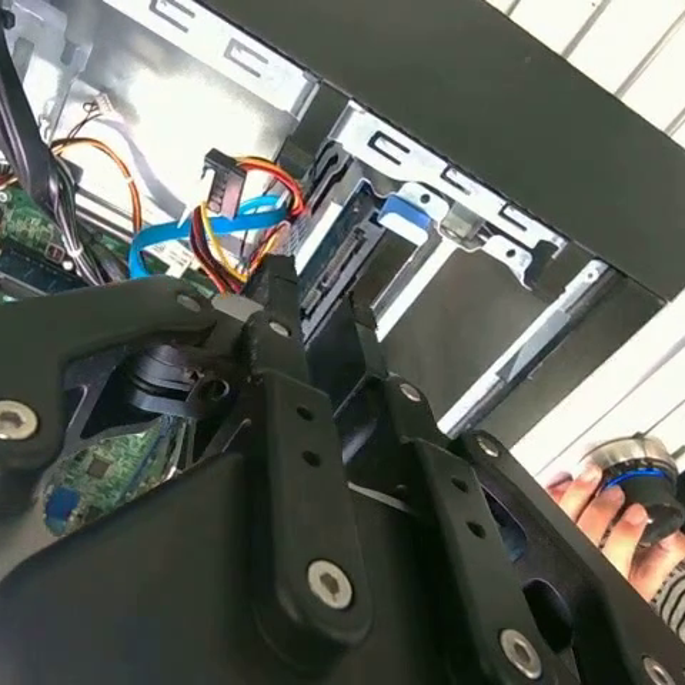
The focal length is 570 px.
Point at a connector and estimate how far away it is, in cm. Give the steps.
Location: (227, 181)
Opposite edges: (225, 156), (225, 217)
Size in pixels = 217 - 156 = 61 px
Physical size: about 2.2 cm
Distance = focal length * physical size / size in pixels = 570 * 2.2 / 61 = 20.6 cm
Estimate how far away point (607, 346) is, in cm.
18.8
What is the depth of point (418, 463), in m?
0.10
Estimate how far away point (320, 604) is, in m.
0.06
